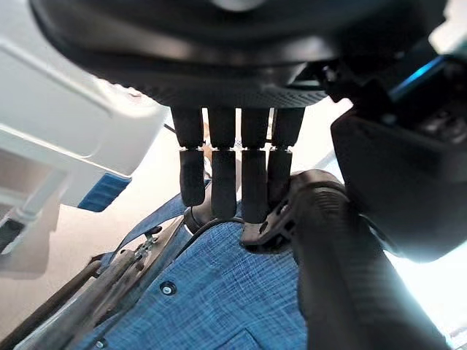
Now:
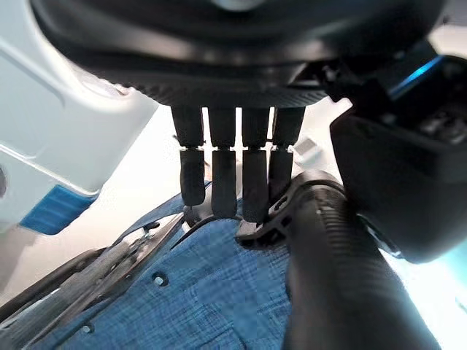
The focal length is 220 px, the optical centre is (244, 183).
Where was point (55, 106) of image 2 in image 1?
[102, 116]
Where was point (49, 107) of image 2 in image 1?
[97, 117]
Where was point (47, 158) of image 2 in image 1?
[98, 155]
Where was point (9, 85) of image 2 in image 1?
[66, 105]
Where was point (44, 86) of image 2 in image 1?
[92, 102]
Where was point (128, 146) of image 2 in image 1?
[155, 137]
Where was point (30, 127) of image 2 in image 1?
[84, 134]
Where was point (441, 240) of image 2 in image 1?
on the gripper
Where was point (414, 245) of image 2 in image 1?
on the gripper
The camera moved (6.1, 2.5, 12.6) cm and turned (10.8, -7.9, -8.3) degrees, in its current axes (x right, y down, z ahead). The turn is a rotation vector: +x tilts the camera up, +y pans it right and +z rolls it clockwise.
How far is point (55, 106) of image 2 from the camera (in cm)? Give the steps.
Same point in image 1: (102, 116)
Lens distortion: small
Corrected for the turn = (102, 116) rotated by (-10.8, 7.9, 8.3) degrees = (153, 147)
Shift in x = 153 - 55 = 98 px
Pixels from centre = 153 - 244 = -91 px
Depth = (focal length * move right - pixels from centre * move ahead) / shift = (220 * 6.1 - (-91) * 12.6) / 98 = (1342 - (-1146.6)) / 98 = 2488.6 / 98 = 25.4 cm
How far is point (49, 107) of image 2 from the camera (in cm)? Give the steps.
Same point in image 1: (97, 117)
Lens distortion: small
Corrected for the turn = (97, 117) rotated by (-10.8, 7.9, 8.3) degrees = (149, 147)
Shift in x = 149 - 49 = 100 px
Pixels from centre = 149 - 244 = -95 px
Depth = (focal length * move right - pixels from centre * move ahead) / shift = (220 * 6.1 - (-95) * 12.6) / 100 = (1342 - (-1197)) / 100 = 2539 / 100 = 25.4 cm
